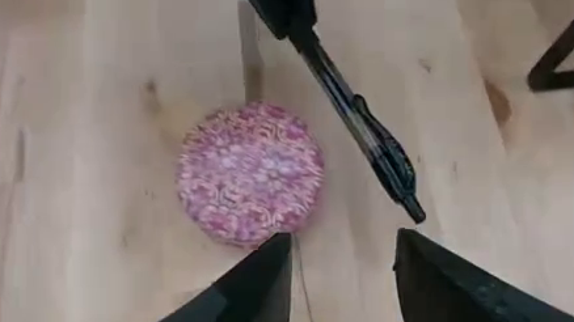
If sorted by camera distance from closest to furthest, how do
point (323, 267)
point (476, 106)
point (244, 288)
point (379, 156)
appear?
point (244, 288), point (379, 156), point (323, 267), point (476, 106)

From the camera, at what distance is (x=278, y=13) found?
0.184 m

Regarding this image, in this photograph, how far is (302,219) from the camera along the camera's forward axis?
0.558 ft

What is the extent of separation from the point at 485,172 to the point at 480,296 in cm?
16.2

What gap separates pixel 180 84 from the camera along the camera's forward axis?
9.38 inches

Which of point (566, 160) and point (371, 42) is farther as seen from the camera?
point (371, 42)

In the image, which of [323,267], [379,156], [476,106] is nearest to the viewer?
[379,156]

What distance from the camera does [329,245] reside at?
0.658ft

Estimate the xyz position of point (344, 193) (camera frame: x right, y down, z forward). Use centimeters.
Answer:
(2.9, 1.6, 21.0)

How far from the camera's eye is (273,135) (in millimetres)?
178

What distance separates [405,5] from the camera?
25.5cm

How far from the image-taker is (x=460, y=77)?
234 mm

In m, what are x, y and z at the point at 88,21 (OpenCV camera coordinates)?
(-0.118, -0.083, 0.257)

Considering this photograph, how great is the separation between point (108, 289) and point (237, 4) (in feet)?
0.571

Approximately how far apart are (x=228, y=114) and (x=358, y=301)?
10.2cm

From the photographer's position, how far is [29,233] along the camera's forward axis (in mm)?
208

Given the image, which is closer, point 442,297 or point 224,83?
point 442,297

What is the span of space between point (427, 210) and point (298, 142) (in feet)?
0.254

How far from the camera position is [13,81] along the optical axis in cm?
24.2

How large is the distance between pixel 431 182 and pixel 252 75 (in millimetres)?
113

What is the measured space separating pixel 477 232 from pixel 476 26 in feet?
0.409

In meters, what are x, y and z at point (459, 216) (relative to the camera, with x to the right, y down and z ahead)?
(0.085, 0.027, 0.204)

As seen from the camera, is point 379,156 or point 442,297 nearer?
point 442,297
